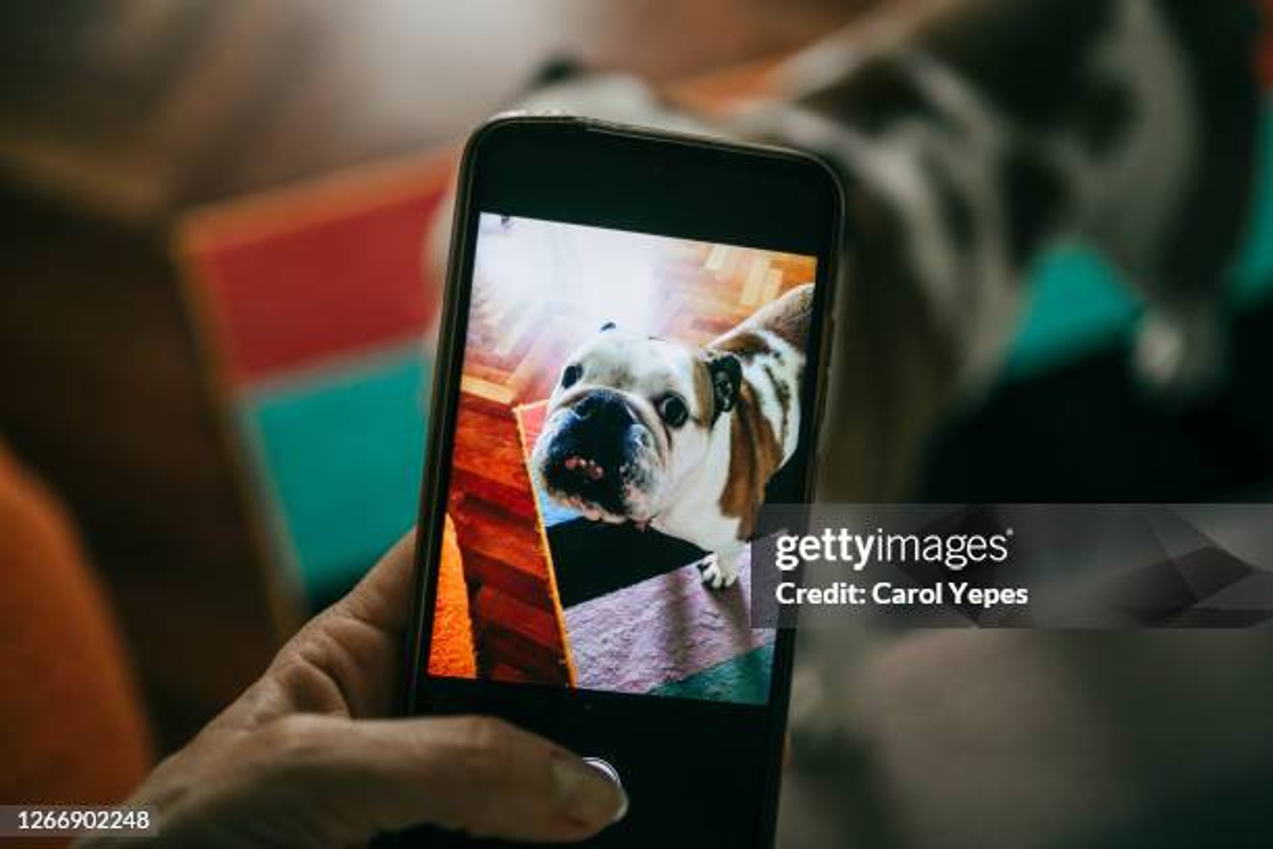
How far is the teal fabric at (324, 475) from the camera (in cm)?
61.0
